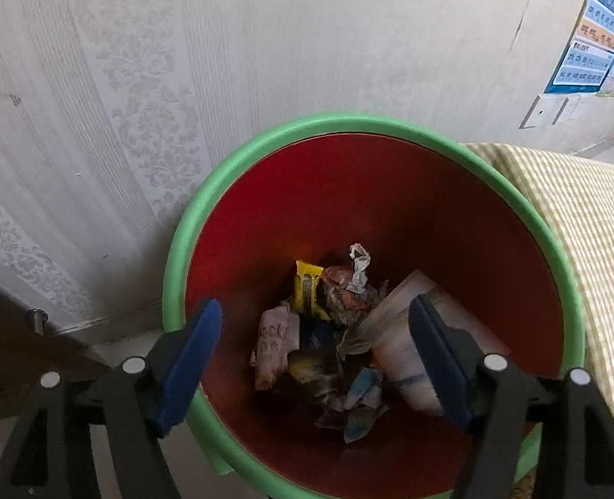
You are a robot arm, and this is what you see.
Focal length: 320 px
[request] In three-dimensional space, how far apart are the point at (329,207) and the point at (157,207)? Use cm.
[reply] 22.2 cm.
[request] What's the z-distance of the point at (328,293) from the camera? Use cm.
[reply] 33.0 cm.
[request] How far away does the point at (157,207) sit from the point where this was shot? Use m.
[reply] 0.358 m.
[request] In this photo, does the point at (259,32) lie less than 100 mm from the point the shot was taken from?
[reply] No.
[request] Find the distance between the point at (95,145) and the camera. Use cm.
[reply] 24.9 cm.
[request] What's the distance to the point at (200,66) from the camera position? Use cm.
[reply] 23.2 cm.
